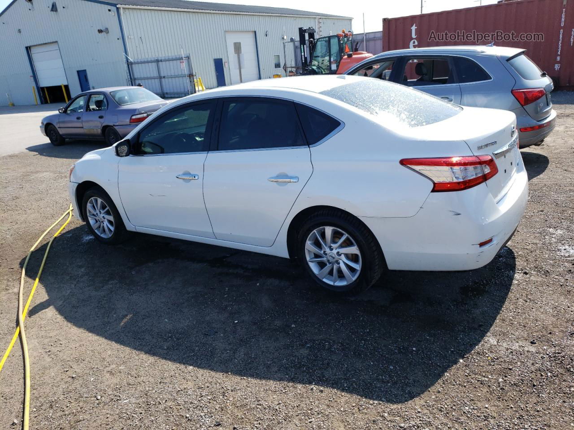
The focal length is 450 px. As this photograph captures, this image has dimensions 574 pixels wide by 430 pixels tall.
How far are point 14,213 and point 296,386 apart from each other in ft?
19.8

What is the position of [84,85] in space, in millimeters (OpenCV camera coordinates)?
(-13079, -8339, 29125)

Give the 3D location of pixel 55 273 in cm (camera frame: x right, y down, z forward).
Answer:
(-246, 62, 480)

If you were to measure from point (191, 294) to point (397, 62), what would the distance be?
206 inches

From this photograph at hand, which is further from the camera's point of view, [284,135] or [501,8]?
[501,8]

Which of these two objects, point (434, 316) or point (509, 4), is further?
point (509, 4)

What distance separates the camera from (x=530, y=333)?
3.04 metres

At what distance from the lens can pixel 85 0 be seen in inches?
1024

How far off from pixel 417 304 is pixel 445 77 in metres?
4.49

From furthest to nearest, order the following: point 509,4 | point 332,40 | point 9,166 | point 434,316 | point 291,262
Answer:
1. point 332,40
2. point 509,4
3. point 9,166
4. point 291,262
5. point 434,316

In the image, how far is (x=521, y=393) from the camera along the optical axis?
8.36 ft

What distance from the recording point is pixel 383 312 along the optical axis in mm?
3467

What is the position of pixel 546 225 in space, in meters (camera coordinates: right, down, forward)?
(2.68, 0.10, 4.66)

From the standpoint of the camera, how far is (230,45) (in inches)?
1244

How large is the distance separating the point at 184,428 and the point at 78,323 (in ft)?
5.60

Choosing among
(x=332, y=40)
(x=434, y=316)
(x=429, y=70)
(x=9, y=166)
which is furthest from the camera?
(x=332, y=40)

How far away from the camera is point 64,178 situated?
9.08 metres

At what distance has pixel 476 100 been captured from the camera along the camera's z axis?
6.43m

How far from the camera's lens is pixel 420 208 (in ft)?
9.99

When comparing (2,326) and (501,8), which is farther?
(501,8)

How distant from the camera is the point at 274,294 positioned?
12.8ft

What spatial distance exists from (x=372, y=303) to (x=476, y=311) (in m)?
0.76

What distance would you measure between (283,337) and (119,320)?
1443mm
